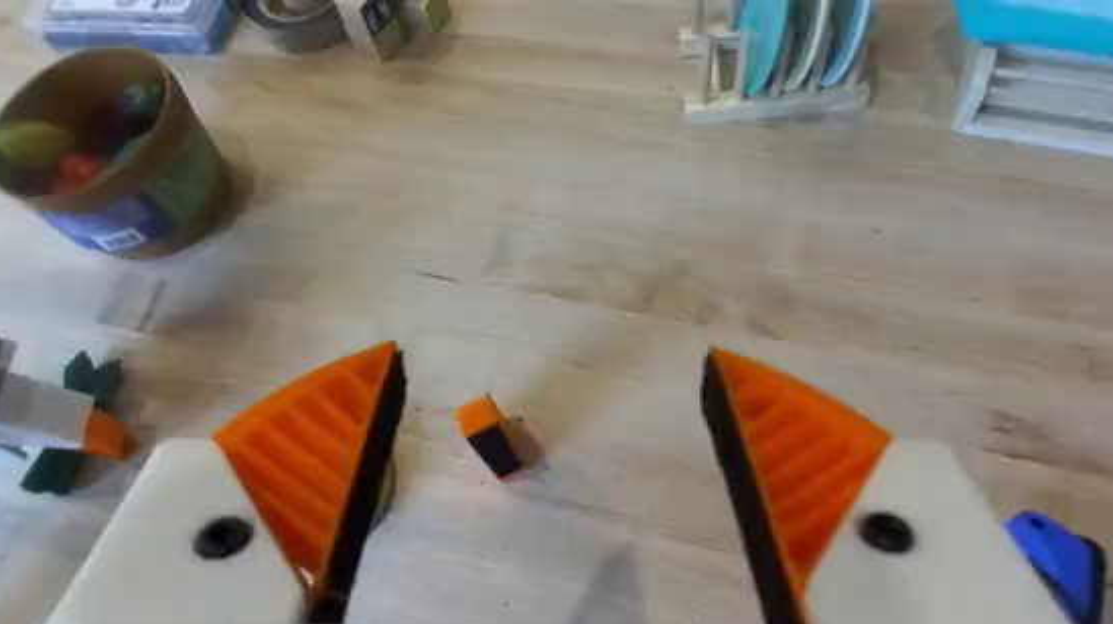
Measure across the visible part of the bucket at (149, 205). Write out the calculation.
Real size ≈ 15.7 cm
Edges: (48, 67), (159, 256)
Apparent size = √((159 - 48)² + (256 - 67)²) = 219 px
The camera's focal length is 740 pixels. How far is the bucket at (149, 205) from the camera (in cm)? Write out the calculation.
Distance = focal length · real size / apparent size = 740 · 15.7 / 219 = 53.1 cm
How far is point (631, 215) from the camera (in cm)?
51.8
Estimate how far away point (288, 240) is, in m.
0.56
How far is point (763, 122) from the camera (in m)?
0.53
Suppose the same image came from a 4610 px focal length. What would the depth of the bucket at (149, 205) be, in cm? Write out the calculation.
Distance = focal length · real size / apparent size = 4610 · 15.7 / 219 = 330.5 cm
